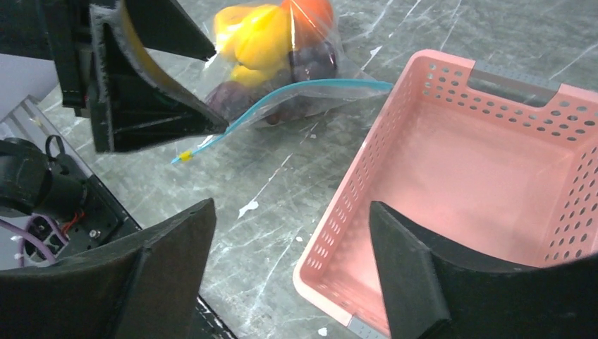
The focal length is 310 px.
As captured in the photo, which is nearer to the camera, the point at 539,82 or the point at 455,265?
the point at 455,265

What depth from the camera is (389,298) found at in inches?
4.43

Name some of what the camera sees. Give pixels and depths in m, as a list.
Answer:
- pink basket (367, 176): 0.360 m
- reddish-brown fruit (228, 94): 0.375 m

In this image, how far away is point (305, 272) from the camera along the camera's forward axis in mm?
301

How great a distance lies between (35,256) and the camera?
1.495ft

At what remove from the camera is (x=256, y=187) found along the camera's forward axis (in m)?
0.42

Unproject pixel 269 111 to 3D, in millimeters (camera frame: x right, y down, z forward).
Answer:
(-43, -70, 383)

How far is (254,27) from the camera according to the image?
1.193 ft

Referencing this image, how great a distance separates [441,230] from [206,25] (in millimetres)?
526

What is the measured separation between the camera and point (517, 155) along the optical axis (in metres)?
0.36

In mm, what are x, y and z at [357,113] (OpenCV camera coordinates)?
(74, -77, 429)

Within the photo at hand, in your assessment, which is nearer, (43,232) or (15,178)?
(15,178)

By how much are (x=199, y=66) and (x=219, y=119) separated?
1.177 ft

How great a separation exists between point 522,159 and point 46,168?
0.60 metres

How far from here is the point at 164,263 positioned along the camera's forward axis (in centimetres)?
9.3

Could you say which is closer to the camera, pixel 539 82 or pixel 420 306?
pixel 420 306

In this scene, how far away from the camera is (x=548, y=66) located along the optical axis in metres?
0.39

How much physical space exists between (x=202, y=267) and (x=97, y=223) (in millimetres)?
417
